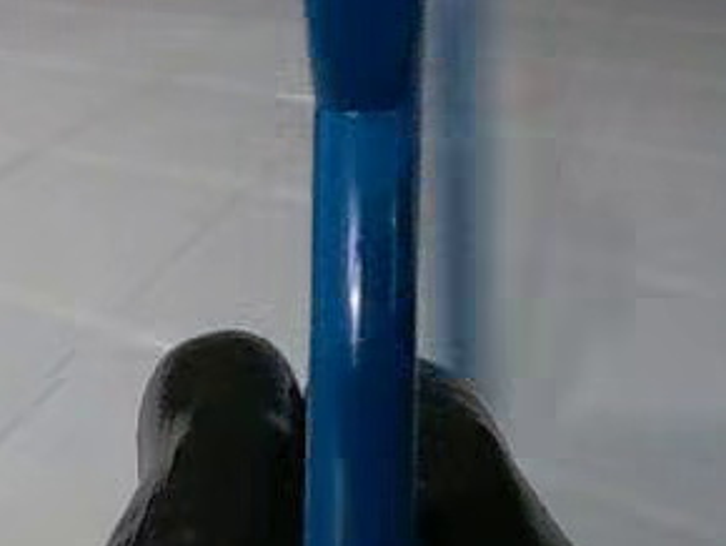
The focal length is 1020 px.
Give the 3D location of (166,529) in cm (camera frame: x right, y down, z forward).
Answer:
(-1.3, 1.7, 6.6)

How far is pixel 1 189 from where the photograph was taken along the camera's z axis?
41.1cm

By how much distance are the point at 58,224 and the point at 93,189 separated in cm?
3.4

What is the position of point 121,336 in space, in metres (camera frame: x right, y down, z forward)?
(-0.073, 0.019, 0.302)

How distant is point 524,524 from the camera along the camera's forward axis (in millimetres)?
70

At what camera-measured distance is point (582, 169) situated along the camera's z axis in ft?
1.38

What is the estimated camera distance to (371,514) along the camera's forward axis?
6.0cm

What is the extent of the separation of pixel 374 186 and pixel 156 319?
25.7cm

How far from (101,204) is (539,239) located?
16.6 centimetres

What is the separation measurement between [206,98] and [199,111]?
0.02m

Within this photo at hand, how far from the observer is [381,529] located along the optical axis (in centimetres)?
6.0

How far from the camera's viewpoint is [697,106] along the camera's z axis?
491 mm

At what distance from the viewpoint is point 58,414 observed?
265 mm

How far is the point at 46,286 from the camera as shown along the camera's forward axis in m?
0.33

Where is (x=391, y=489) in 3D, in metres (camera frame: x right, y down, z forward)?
(0.002, 0.013, 0.060)

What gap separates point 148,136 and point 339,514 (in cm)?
41.9

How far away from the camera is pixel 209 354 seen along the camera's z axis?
0.299 feet
